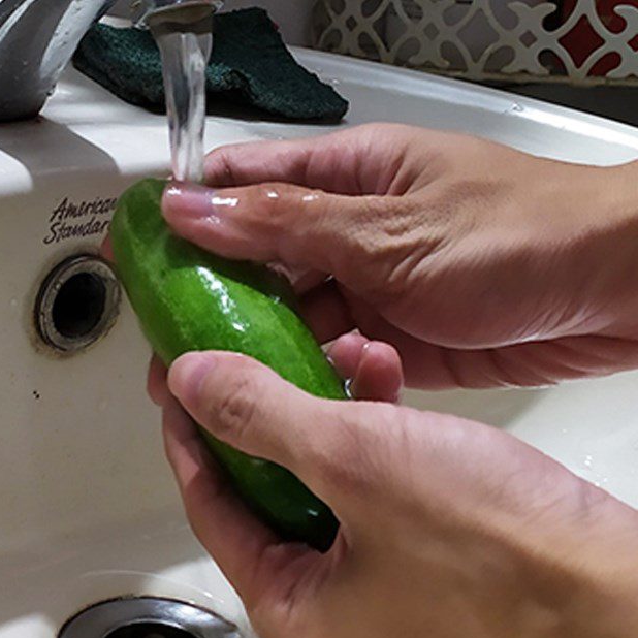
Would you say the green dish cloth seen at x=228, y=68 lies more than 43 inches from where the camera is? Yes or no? no
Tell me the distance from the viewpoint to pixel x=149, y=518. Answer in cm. About 72.7 centimeters.
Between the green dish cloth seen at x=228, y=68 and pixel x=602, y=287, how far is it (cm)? The distance is about 20.4 centimeters.
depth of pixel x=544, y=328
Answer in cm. About 63.5 centimeters.
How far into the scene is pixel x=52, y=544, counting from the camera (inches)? Pixel x=52, y=544 sits about 27.4 inches away.
